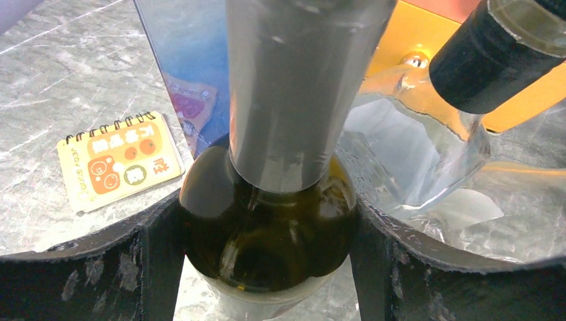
> How far is pixel x=257, y=245 from where the picture was taken (cm)? Roughly is fine. Tell me briefly.
Estimated at 10 cm.
> Find the distance between pixel x=97, y=154 and pixel x=186, y=276. [cm] Roughly is fine. Answer in a sentence.
That's roughly 15 cm.
> Pixel x=111, y=131 or pixel x=295, y=143: which one is farther away from the camera? Tell me briefly.
Pixel x=111, y=131, I'd say.
> Judge whether pixel x=39, y=187 lies more than 10 cm away from the camera. Return a boolean.
True
